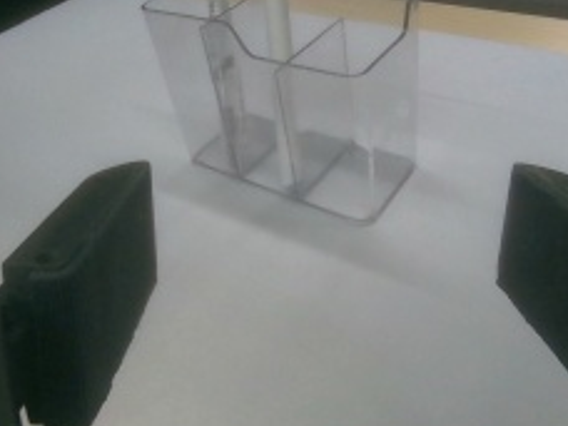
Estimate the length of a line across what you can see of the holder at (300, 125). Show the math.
Real span ≈ 13.1 cm
Edges: (170, 91), (414, 99)
Span in pixels = √((414 - 170)² + (99 - 91)²) = 244 px
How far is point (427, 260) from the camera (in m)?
0.249
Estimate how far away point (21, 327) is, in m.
0.065
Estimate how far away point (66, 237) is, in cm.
7.1
